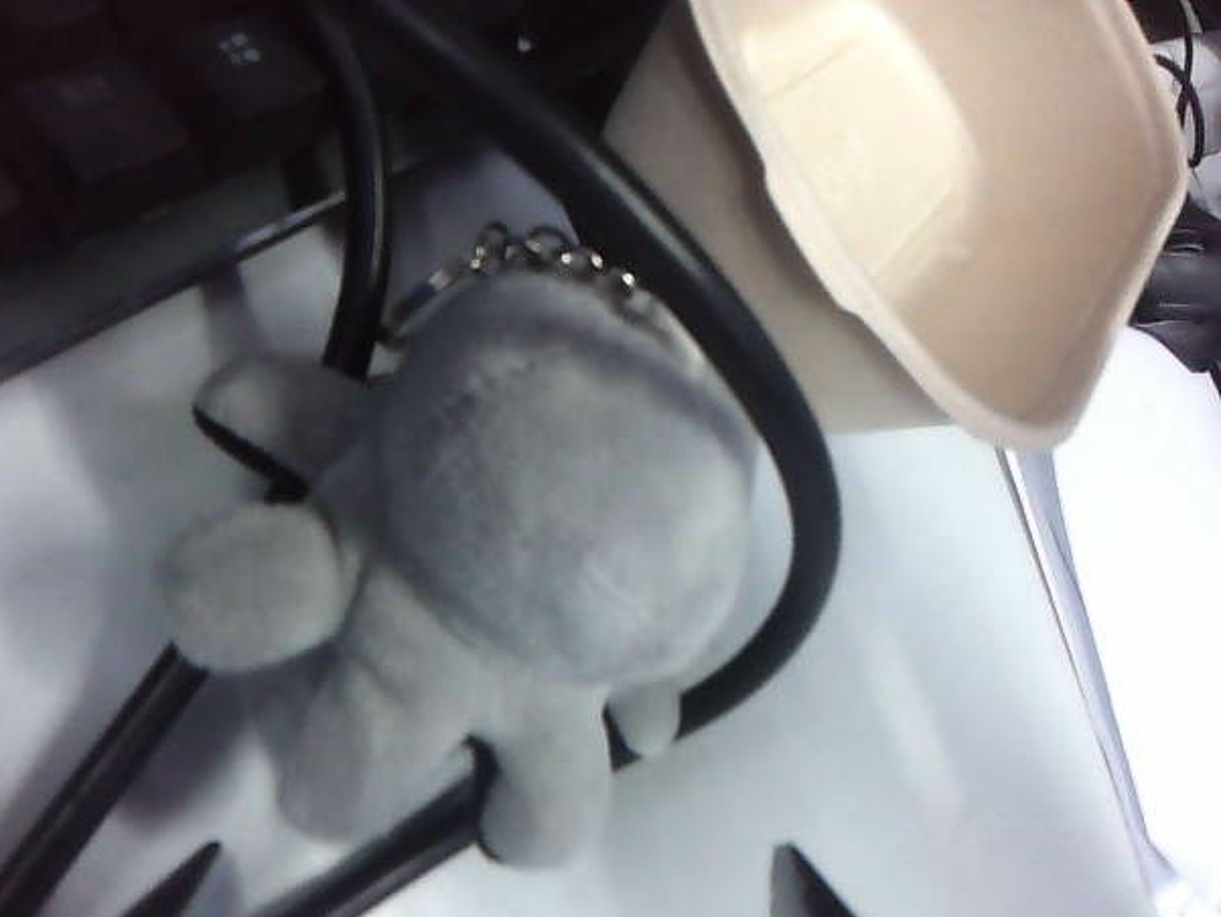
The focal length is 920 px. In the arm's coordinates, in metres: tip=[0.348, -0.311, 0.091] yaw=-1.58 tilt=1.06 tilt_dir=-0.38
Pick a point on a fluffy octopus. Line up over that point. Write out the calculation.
Fluffy octopus: at (534, 528)
Going straight down, the gripper lands at: (300, 876)
Offset right in the picture ≈ 0.000 m
Offset up in the picture ≈ 0.036 m
Picture right, in the arm's axes = (cos(yaw), sin(yaw)) = (cos(-1.58), sin(-1.58)) = (-0.009, -1.000)
Picture up, in the arm's axes = (-sin(yaw), cos(yaw)) = (1.000, -0.009)
Move = offset right × picture right + offset up × picture up = 0.000 × (-0.009, -1.000) + 0.036 × (1.000, -0.009) = (0.036, 0.000) m
Goal = tip + move = (0.348, -0.311) + (0.036, 0.000) = (0.384, -0.311) m
Length of the move = √(0.036² + 0.000²) = 0.036 m
Lined up already (within 0.02 m)? 0.036 ≥ 0.02, so no
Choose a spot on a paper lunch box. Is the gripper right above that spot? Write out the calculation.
Paper lunch box: at (1019, 305)
Going straight down, the gripper lands at: (300, 876)
Offset right in the picture ≈ 0.129 m
Offset up in the picture ≈ 0.126 m
Picture right, in the arm's axes = (cos(yaw), sin(yaw)) = (cos(-1.58), sin(-1.58)) = (-0.009, -1.000)
Picture up, in the arm's axes = (-sin(yaw), cos(yaw)) = (1.000, -0.009)
Move = offset right × picture right + offset up × picture up = 0.129 × (-0.009, -1.000) + 0.126 × (1.000, -0.009) = (0.125, -0.130) m
Goal = tip + move = (0.348, -0.311) + (0.125, -0.130) = (0.473, -0.441) m
Length of the move = √(0.125² + (-0.130)²) = 0.180 m
Lined up (within 0.02 m)? 0.180 ≥ 0.02, so no
